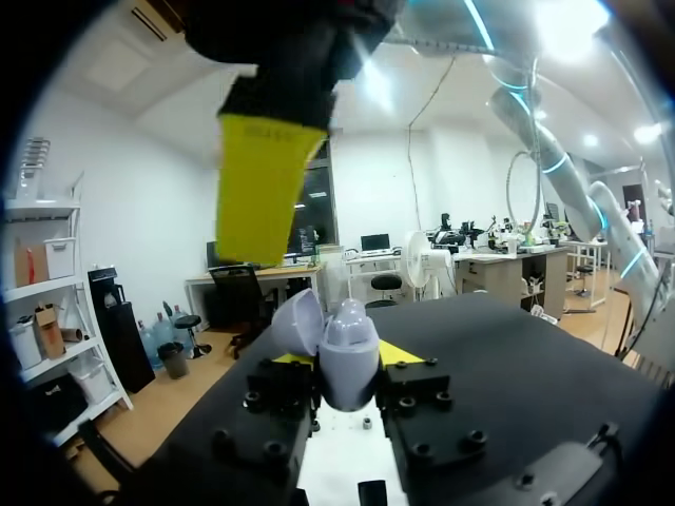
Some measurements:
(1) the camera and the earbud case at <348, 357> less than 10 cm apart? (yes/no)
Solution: Yes.
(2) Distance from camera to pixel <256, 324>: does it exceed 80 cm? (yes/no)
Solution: Yes.
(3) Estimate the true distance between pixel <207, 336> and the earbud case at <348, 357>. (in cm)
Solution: 280.1 cm.
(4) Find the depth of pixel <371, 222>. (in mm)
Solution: 2740 mm.
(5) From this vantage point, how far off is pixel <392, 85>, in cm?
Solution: 170.9 cm.
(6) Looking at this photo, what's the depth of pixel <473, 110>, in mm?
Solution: 2003 mm.
